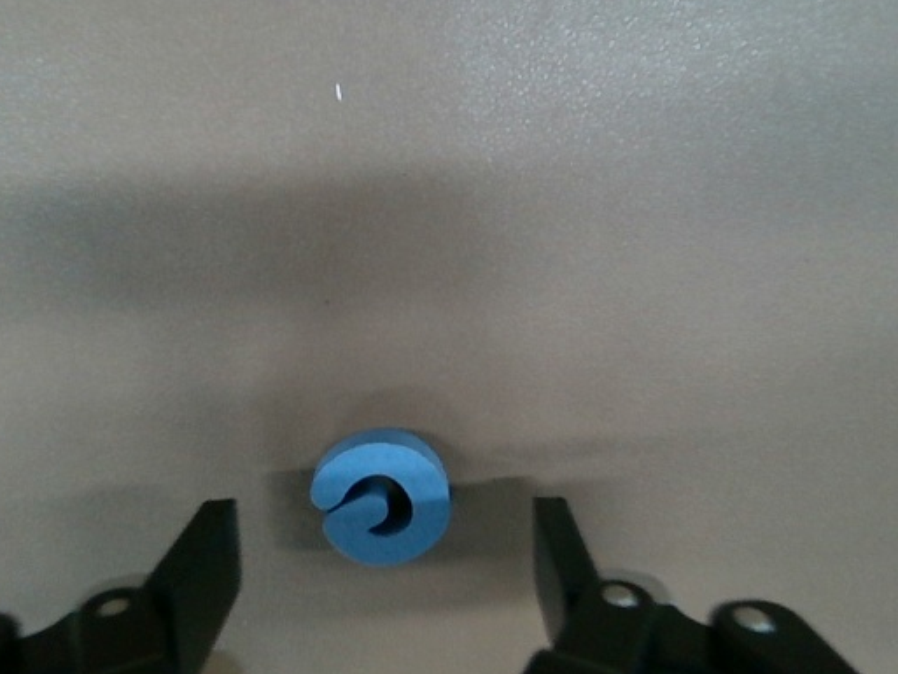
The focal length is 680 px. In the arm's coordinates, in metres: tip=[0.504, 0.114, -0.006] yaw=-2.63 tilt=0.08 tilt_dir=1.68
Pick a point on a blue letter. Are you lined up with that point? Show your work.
Blue letter: at (378, 499)
Spot straight below the gripper: (384, 524)
Gap right in the image: about 0.000 m
Gap up in the image: about 0.010 m
Image right, in the arm's axes = (cos(yaw), sin(yaw)) = (cos(-2.63), sin(-2.63)) = (-0.872, -0.490)
Image up, in the arm's axes = (-sin(yaw), cos(yaw)) = (0.490, -0.872)
Move = gap right * image right + gap up * image up = 0.000 * (-0.872, -0.490) + 0.010 * (0.490, -0.872) = (0.005, -0.009) m
Goal = tip + move = (0.504, 0.114) + (0.005, -0.009) = (0.509, 0.105) m
Distance to move = sqrt(0.005^2 + (-0.009)^2) = 0.010 m
Lined up (within 0.02 m)? 0.010 < 0.02, so yes
